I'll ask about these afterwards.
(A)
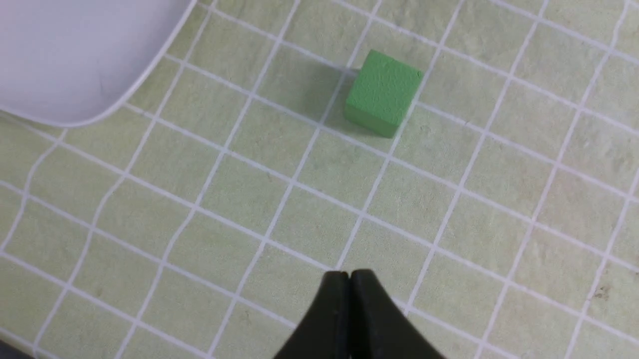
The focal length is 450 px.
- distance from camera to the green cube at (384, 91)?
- 10.3 in
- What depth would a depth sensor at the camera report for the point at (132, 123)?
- 11.8 in
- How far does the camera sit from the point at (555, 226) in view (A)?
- 11.3 in
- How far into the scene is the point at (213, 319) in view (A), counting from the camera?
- 11.2 in
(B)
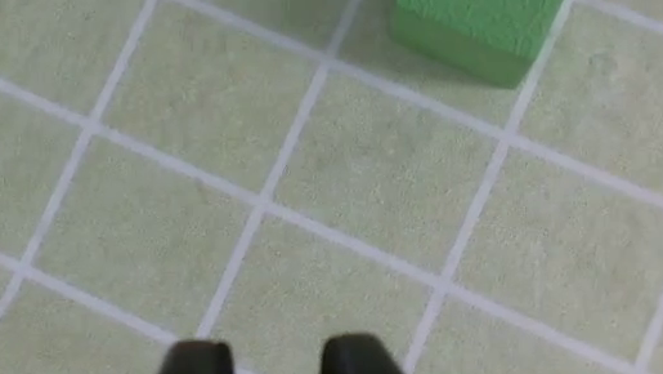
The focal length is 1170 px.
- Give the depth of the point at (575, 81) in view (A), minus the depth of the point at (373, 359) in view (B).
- 7.4 in
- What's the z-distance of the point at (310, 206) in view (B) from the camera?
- 11.8 in
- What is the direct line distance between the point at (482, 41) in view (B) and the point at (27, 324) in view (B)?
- 5.3 in
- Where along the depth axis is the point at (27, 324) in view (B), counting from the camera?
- 11.7 in
